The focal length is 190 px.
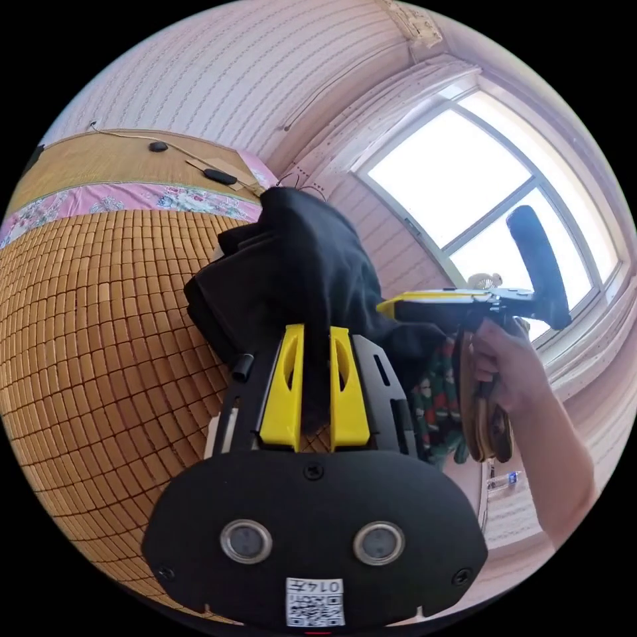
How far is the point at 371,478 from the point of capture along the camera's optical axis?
4.3 cm

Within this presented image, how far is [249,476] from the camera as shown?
43 millimetres

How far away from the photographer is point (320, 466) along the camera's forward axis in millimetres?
47

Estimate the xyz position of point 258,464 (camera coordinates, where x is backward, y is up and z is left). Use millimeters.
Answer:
(-46, -43, 19)

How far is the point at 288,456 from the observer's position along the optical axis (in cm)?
4.9

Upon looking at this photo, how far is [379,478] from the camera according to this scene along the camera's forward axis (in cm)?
4.3

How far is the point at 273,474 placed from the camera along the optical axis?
0.144 ft

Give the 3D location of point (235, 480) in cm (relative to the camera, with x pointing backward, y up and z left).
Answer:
(-4.1, -4.7, 2.6)

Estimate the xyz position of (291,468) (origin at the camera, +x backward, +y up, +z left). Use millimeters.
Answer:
(-46, -43, 9)

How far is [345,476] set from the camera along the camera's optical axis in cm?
4.4

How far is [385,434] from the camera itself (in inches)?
2.40

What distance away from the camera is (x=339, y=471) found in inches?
1.79
